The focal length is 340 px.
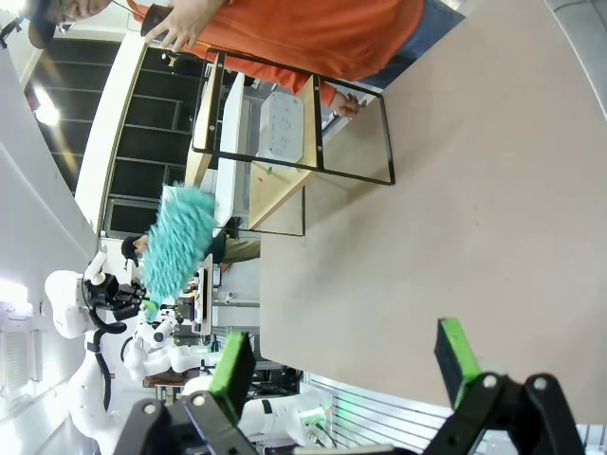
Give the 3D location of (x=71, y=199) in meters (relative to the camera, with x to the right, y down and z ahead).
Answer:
(-2.867, -0.425, 3.516)

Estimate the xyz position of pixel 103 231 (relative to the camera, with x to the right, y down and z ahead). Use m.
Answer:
(-3.254, -0.037, 4.895)

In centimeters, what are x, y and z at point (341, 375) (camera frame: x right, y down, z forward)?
(8.3, 31.4, 70.9)

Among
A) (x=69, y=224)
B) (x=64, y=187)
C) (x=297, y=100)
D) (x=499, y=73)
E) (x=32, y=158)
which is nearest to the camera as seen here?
(x=499, y=73)

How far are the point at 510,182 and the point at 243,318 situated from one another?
3009mm

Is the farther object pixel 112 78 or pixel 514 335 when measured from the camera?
pixel 112 78

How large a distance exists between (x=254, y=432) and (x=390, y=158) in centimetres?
90.5

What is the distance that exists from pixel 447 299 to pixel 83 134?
5912mm

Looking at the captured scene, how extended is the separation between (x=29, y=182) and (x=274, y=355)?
2.76m

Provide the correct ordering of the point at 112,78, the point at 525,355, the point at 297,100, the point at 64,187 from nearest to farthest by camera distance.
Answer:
the point at 525,355 < the point at 297,100 < the point at 64,187 < the point at 112,78

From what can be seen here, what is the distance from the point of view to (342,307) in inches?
29.19

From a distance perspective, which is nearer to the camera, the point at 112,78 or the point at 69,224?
the point at 69,224

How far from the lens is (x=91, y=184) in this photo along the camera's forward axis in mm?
4647

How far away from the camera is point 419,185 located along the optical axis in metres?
0.55

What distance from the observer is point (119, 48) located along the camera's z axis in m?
4.84

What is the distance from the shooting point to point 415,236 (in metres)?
0.55

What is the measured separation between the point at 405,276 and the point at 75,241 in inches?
179.81

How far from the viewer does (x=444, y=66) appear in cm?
49.7

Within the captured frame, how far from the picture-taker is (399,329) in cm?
55.9

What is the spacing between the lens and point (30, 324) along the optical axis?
243.0 cm

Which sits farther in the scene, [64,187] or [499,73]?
[64,187]

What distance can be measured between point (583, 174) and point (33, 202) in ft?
11.63

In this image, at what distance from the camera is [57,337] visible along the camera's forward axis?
10.249 feet
